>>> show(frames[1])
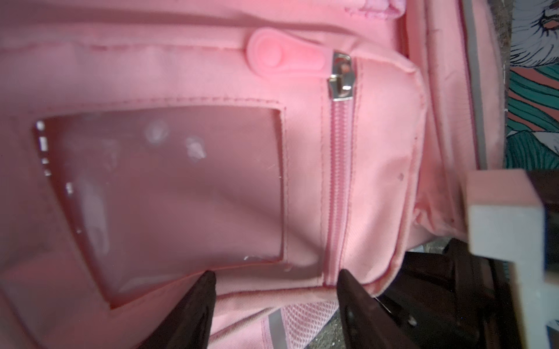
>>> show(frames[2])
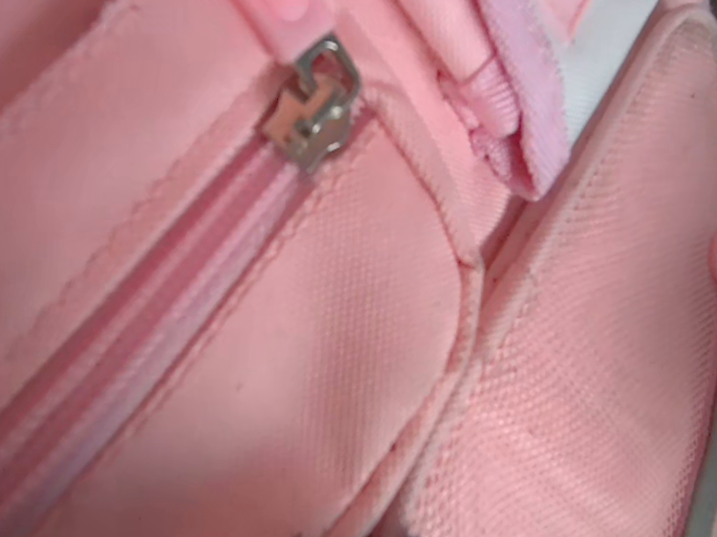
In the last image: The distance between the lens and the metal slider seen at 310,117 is 3.1 inches.
